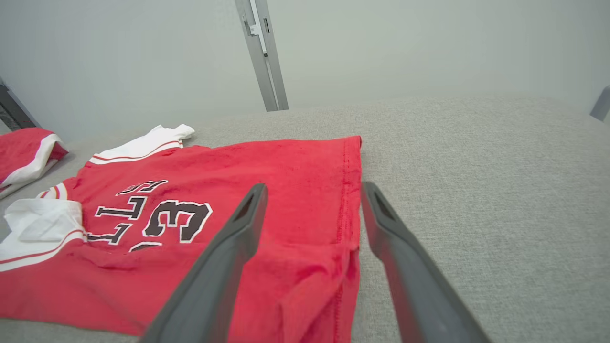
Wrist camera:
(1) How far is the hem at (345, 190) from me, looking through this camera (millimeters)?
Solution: around 230 millimeters
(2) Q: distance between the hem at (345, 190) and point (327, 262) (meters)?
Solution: around 0.083 meters
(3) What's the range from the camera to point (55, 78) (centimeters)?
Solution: around 78.5 centimeters
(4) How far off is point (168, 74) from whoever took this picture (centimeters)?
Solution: around 74.0 centimeters
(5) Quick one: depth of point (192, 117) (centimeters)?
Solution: around 82.2 centimeters
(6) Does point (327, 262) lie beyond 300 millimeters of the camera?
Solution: no
